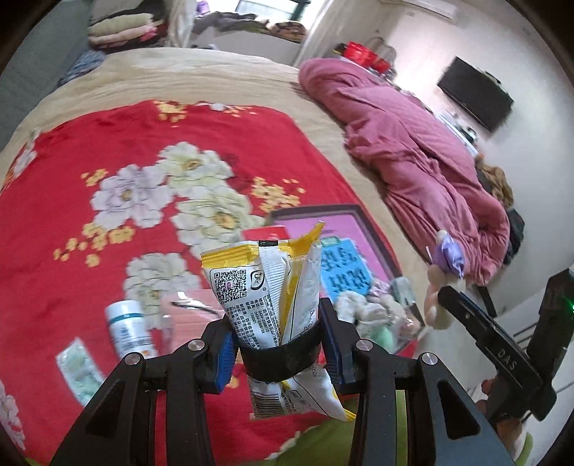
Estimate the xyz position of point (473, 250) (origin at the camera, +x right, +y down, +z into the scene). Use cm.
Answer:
(66.2, 1.6, 56.1)

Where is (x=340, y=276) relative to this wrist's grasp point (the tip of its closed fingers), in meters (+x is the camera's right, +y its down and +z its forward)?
(0.100, 0.020, 0.245)

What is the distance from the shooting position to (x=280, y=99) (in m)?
0.765

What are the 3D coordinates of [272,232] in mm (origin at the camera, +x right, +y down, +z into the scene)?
(-13, -16, 273)

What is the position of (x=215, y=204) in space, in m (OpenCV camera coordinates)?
(-0.117, -0.070, 0.364)

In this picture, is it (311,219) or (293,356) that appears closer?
(293,356)

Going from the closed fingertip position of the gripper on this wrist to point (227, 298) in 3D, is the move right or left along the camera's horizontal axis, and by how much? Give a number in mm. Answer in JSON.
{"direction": "left", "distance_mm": 23}

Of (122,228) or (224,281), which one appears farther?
(122,228)

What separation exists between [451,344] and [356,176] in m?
1.307

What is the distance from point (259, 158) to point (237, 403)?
1.540 ft

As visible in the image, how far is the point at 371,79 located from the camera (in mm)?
854

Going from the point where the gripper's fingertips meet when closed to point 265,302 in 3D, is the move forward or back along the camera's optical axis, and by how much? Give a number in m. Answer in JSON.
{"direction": "back", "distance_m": 0.042}

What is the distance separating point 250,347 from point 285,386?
28mm

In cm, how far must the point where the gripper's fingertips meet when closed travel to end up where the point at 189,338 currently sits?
16.4

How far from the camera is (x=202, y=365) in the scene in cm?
6.9

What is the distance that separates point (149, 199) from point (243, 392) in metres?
0.329

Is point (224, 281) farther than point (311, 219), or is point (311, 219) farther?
point (311, 219)

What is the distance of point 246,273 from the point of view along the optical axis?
3.54 inches

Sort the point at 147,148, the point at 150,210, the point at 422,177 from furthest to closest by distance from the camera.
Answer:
the point at 422,177
the point at 147,148
the point at 150,210

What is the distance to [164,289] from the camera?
25.7cm

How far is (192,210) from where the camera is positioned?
339 millimetres

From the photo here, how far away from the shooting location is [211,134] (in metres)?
0.464

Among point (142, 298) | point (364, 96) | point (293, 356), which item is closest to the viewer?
point (293, 356)

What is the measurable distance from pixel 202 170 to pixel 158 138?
151 mm

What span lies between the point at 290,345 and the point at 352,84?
3.618 ft

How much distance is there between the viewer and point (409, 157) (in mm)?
540

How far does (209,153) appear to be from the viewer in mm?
427
